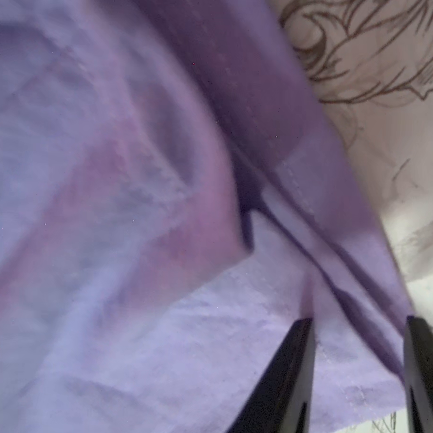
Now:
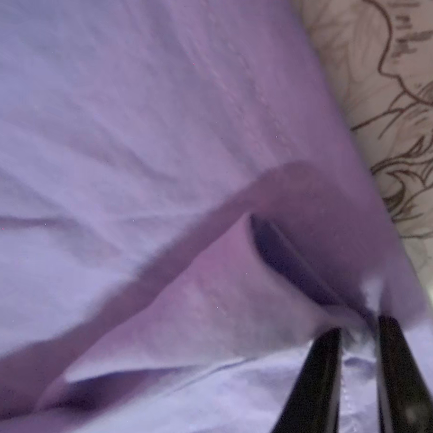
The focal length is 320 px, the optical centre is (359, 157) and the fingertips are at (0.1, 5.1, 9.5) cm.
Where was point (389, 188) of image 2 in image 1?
[307, 36]
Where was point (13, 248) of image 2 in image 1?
out of view
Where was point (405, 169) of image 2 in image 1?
[323, 10]
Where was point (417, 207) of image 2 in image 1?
[341, 62]
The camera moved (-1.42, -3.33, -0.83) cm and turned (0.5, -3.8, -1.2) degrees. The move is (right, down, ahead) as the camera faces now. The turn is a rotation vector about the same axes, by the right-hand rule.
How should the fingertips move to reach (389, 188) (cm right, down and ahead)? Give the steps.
In image 1: (307, 36)
Lens distortion: small
Corrected for the turn = (307, 36) rotated by (-0.5, 3.8, 1.2) degrees = (331, 39)
Parallax in y = 39 - 188 = -149 px
Pixels from centre = 39 - 157 = -118 px
Depth = (focal length · move down - pixels from centre · move ahead) / parallax = (320 · (-3.33) - (-118) · (-0.83)) / (-149) = (-1065.6 - 97.94) / (-149) = -1163.54 / (-149) = 7.8 cm
Right of the camera = (x - centre x) · depth / focal length = (389 - 359) · 7.8 / 320 = 0.7 cm
Down from the camera = (y - centre y) · depth / focal length = (188 - 157) · 7.8 / 320 = 0.8 cm
Offset = (right, down, depth) - fingertips = (0.7, 0.8, 7.8) - (0.1, 5.1, 9.5) = (0.6, -4.3, -1.7) cm
Between the fingers? no
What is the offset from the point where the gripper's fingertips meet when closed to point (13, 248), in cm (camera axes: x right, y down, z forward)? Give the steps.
In image 1: out of view, so can't triangulate
Estimated depth ≈ 7.7 cm
Right of the camera = (x - centre x) · depth / focal length = (13 - 359) · 7.7 / 320 = -8.3 cm
Down from the camera = (y - centre y) · depth / focal length = (248 - 157) · 7.7 / 320 = 2.2 cm
Offset = (right, down, depth) - fingertips = (-8.3, 2.2, 7.7) - (0.1, 5.1, 9.5) = (-8.4, -2.9, -1.8) cm
Between the fingers? no
